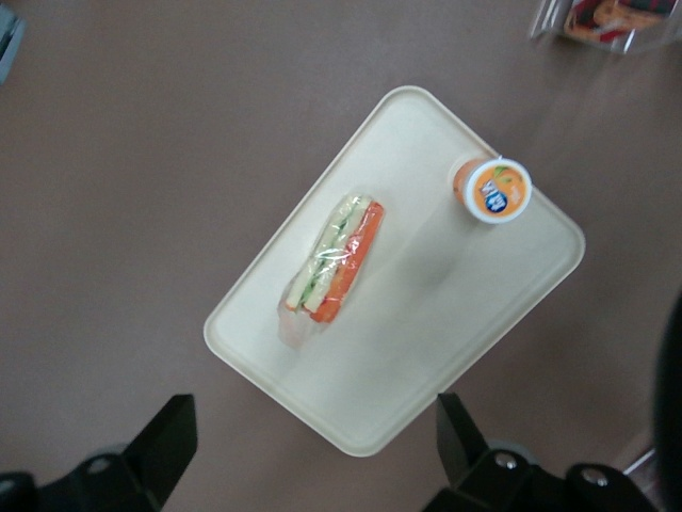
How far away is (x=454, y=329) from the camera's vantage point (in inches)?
18.37

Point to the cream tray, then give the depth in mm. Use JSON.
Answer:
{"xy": [448, 321], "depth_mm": 465}

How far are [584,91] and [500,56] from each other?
0.290 ft

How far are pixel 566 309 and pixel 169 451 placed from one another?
17.44 inches

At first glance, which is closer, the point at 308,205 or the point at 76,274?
the point at 308,205

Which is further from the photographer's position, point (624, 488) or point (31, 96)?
point (31, 96)

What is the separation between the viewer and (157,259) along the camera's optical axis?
478 millimetres

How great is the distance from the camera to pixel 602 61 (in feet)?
1.26

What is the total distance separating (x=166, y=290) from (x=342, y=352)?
222mm

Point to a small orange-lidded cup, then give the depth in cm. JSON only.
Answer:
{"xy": [496, 191], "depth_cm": 34.3}

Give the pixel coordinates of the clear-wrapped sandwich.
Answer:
(333, 259)

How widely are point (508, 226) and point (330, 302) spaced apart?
0.674 feet

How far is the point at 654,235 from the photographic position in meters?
0.42

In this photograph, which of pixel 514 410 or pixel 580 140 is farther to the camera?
pixel 514 410

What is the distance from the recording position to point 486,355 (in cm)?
47.2

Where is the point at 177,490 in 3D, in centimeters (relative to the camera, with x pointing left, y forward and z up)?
(23.4, 56.5, -32.4)

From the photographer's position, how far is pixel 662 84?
38.5cm

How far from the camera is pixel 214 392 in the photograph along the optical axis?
0.52m

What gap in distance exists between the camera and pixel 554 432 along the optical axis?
490 millimetres

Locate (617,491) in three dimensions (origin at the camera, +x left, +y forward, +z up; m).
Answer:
(-0.056, 0.084, -0.048)
